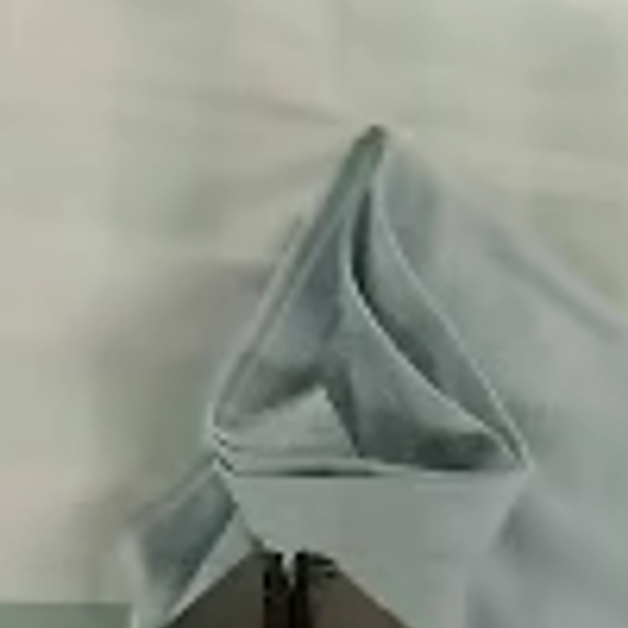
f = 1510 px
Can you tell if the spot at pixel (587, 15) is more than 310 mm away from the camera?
Yes
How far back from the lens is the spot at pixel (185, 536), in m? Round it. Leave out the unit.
0.44
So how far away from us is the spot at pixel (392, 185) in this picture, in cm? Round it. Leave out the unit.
51
